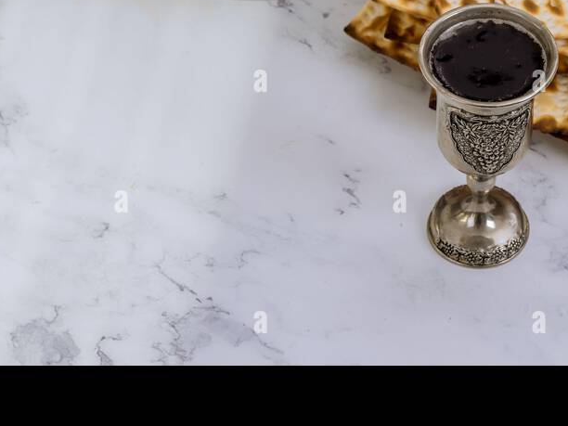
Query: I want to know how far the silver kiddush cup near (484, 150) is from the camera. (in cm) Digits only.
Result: 74.8
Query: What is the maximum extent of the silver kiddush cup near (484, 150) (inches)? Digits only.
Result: 3.7
